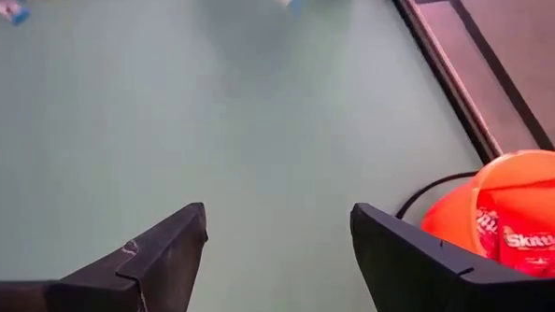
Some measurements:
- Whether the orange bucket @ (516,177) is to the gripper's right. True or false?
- true
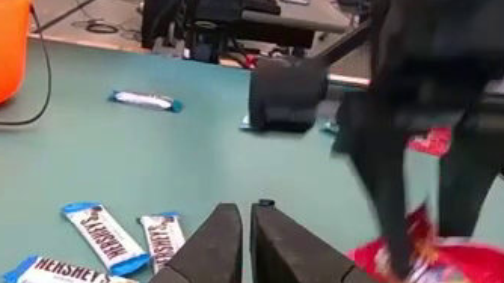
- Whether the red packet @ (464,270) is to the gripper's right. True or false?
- true
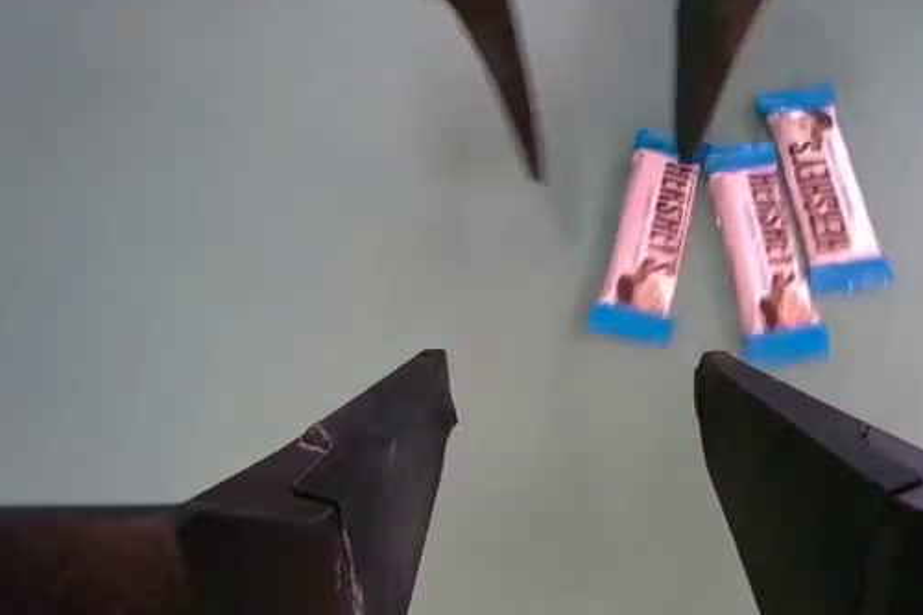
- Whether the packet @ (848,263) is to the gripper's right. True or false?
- true
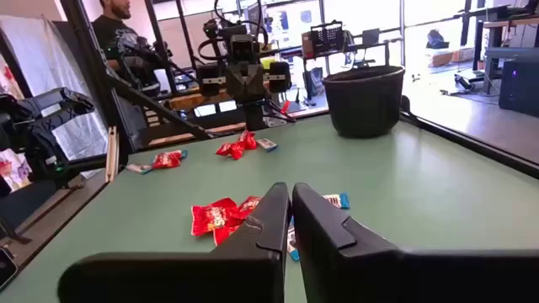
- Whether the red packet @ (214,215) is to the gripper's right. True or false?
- false
